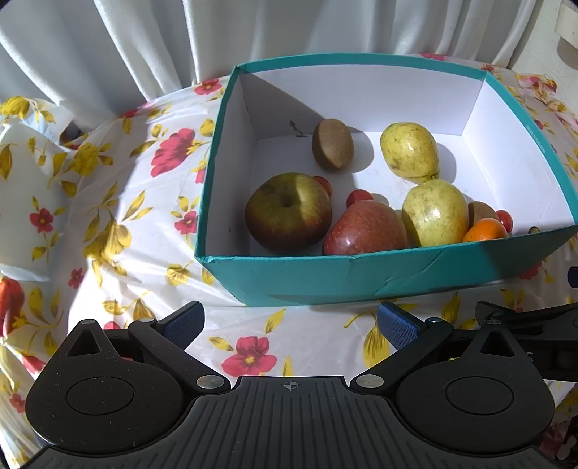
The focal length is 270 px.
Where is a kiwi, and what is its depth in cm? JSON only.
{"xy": [332, 142], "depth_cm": 25.3}
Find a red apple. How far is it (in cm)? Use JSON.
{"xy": [370, 227], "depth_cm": 17.4}
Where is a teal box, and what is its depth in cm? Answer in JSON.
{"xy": [496, 157], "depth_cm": 23.1}
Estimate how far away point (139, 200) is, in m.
0.30
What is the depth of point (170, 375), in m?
0.06
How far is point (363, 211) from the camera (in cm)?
18.0
